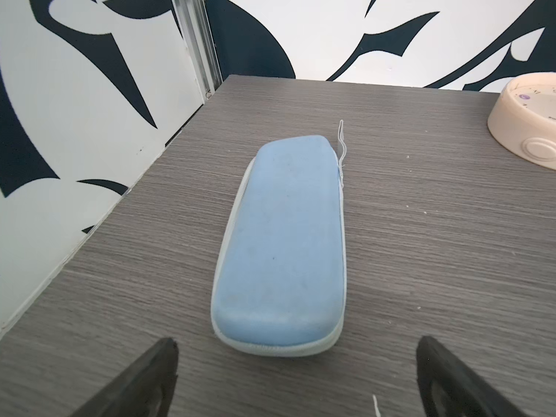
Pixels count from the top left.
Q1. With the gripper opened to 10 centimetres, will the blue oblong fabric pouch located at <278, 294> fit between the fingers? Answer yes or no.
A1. Yes

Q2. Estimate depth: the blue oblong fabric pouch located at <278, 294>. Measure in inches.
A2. The depth is 5.3 inches.

